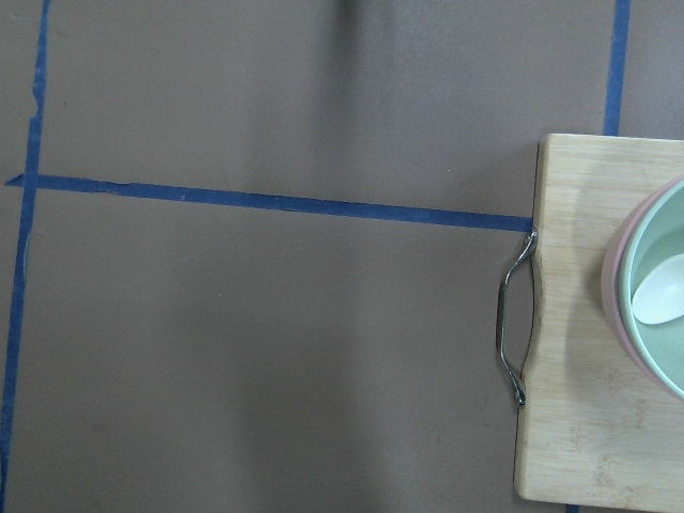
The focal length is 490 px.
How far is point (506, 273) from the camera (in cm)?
33.7
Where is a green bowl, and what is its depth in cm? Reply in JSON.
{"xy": [656, 239], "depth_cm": 29.0}
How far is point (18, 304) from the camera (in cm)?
35.8
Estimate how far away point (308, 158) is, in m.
0.35
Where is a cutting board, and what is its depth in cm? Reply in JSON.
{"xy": [602, 430], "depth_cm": 31.9}
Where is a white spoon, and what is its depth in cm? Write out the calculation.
Position in the image: (658, 296)
Edges: (658, 264), (658, 323)
Span in the image = 323 - 264 = 59 px
True span ≈ 3.5 cm
Distance = focal length · true span / span in the image = 490 · 3.5 / 59 = 29.1 cm
